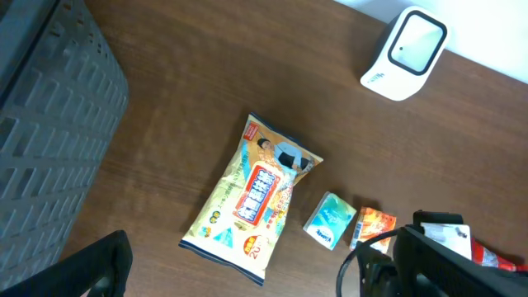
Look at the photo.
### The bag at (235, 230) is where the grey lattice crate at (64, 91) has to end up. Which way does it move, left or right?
right

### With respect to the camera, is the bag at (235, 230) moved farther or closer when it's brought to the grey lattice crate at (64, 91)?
closer

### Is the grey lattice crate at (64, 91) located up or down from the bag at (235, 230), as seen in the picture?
up

